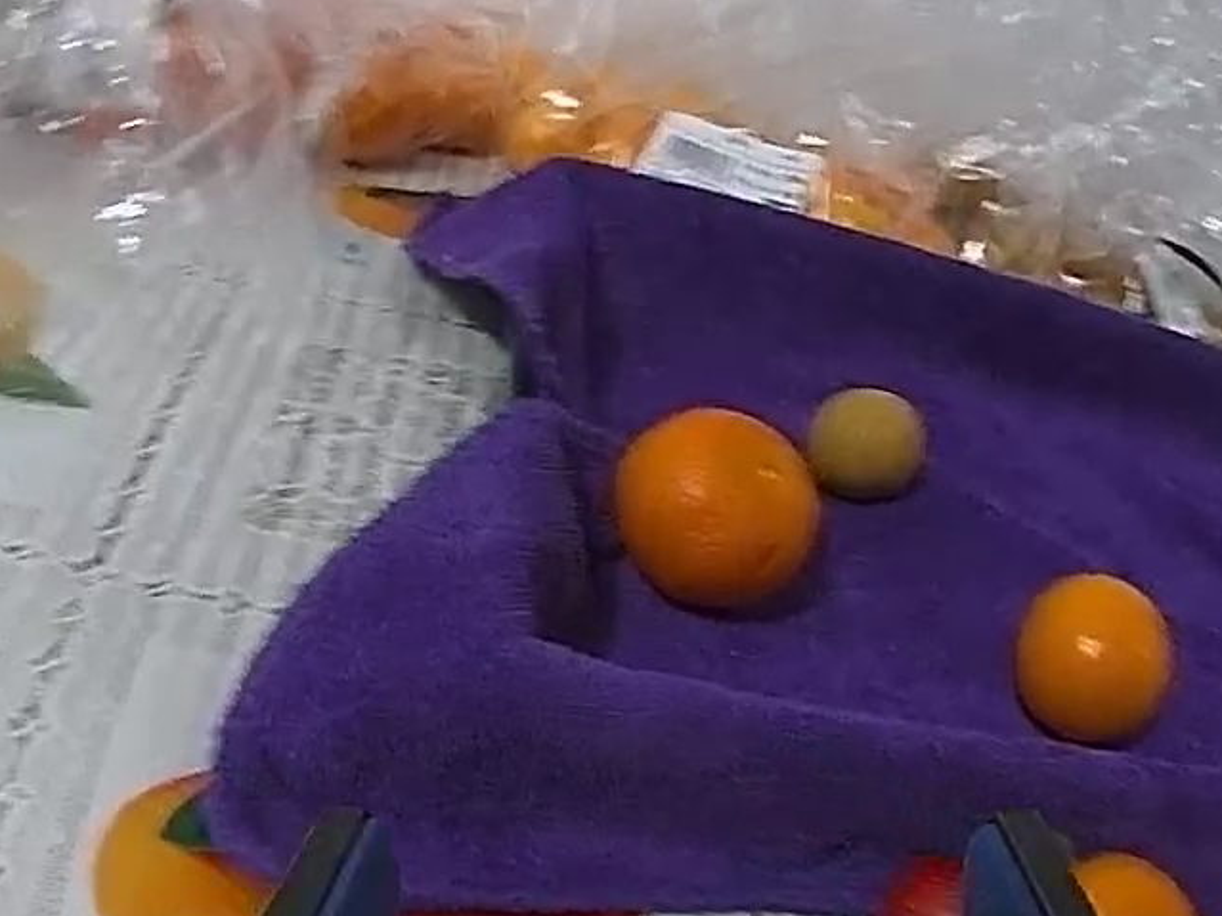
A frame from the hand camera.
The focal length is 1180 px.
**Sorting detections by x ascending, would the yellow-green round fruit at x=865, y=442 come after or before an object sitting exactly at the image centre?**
after

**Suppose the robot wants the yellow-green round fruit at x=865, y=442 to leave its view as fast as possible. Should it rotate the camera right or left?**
left

